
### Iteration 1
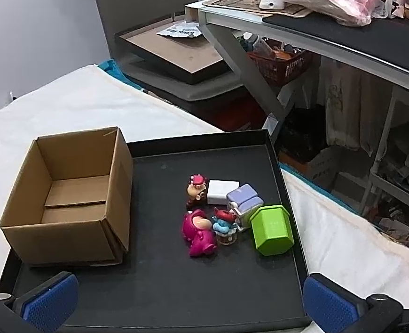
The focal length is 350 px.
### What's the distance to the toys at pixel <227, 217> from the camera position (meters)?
0.43 m

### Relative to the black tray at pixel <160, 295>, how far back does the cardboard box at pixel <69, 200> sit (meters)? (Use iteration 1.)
0.12 m

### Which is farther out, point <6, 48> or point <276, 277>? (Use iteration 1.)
point <6, 48>


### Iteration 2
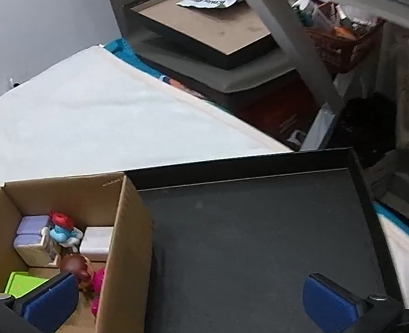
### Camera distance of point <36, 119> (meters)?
0.58 m

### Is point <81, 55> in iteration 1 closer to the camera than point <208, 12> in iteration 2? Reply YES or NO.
NO

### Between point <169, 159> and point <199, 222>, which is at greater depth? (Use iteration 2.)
point <169, 159>

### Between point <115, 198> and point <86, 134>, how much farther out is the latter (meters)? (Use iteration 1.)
0.08 m

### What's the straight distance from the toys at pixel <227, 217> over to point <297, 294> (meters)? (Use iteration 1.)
0.13 m

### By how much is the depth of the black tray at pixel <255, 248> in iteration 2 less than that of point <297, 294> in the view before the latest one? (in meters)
0.05 m

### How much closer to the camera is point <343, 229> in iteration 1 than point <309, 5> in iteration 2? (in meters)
0.08 m

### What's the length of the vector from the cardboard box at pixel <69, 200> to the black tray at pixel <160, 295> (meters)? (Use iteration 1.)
0.22 m

